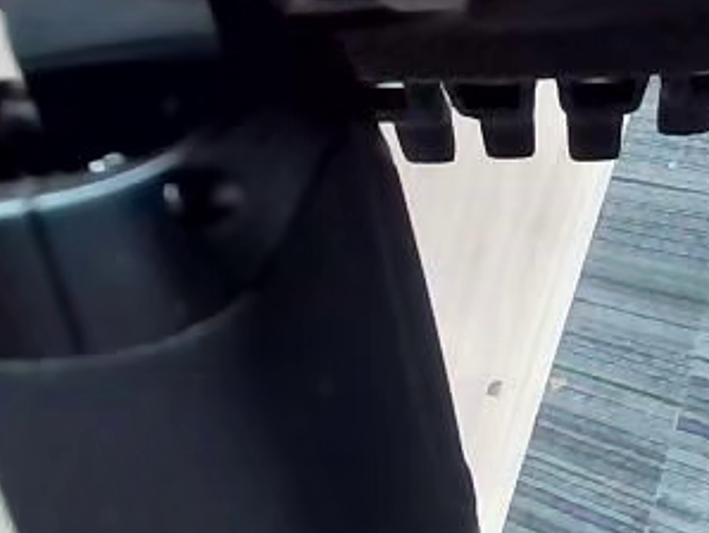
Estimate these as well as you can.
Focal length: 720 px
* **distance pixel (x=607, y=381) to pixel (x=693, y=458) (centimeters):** 9.2
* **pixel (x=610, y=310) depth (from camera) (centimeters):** 59.5
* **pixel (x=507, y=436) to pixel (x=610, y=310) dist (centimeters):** 14.0
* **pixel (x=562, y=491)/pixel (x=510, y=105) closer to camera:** pixel (x=510, y=105)
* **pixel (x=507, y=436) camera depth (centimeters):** 59.3
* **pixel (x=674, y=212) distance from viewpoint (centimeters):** 58.0
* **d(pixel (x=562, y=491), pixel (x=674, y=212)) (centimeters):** 25.8
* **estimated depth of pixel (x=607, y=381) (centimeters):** 58.5
